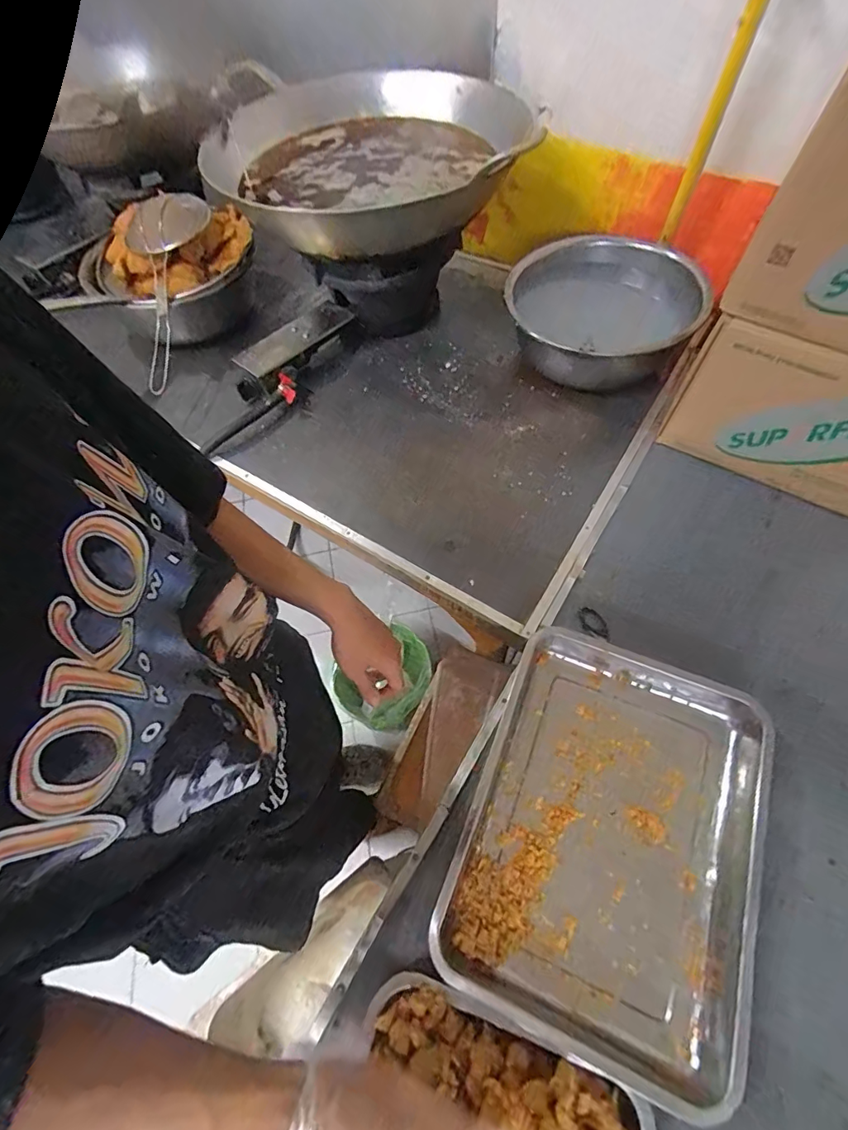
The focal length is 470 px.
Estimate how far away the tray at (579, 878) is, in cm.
52.6
